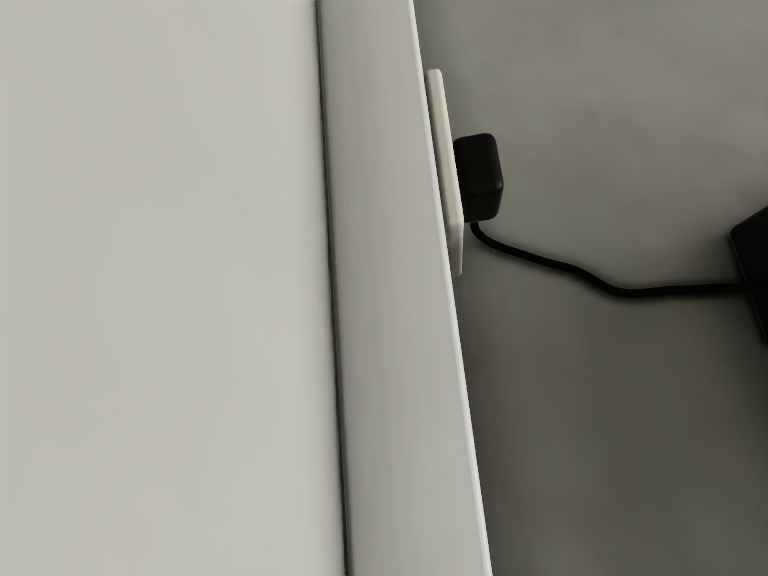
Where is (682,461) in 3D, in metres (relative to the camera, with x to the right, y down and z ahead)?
(0.190, 0.110, 0.262)

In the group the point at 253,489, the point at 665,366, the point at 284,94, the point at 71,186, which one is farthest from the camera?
the point at 665,366

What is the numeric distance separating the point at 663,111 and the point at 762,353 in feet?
0.629

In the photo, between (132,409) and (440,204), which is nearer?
(132,409)

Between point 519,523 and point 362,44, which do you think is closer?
point 362,44

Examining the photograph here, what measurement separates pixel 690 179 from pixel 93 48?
1.209 ft

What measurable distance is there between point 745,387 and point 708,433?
0.039 m

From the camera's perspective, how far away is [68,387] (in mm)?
52

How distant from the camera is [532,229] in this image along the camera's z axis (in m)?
0.318

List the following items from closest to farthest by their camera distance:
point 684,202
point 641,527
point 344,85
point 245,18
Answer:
point 245,18 → point 344,85 → point 641,527 → point 684,202

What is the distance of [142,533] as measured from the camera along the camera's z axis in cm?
6.0

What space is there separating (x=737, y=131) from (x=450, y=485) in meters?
0.347

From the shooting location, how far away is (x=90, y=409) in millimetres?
54

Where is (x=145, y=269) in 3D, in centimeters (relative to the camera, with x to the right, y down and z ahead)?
(-3.9, -0.3, 6.8)

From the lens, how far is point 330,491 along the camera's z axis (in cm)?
14.5

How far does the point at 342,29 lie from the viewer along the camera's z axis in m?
0.213

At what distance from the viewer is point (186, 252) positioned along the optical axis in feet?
0.262

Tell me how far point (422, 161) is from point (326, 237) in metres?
0.055

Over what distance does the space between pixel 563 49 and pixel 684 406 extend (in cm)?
29.7

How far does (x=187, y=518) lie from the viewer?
2.77 inches

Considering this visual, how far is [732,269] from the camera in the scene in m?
0.286

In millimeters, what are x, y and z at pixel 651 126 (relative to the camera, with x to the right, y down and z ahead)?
(209, -126, 323)

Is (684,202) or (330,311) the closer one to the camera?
(330,311)
